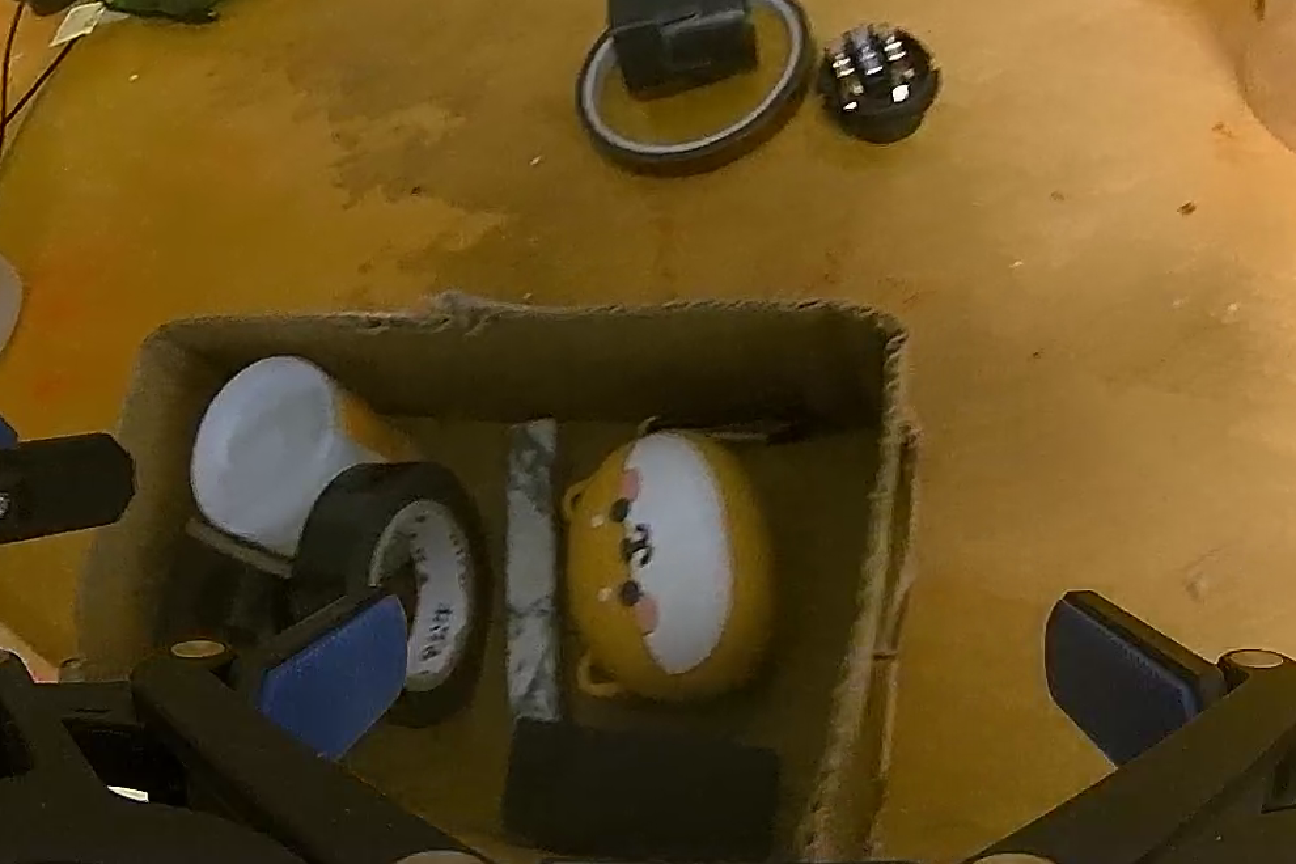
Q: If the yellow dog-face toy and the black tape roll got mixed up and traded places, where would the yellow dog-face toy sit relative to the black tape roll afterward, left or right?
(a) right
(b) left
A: b
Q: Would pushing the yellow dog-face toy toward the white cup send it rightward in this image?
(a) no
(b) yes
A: a
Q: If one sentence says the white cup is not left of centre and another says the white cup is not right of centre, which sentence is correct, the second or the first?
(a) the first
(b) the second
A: b
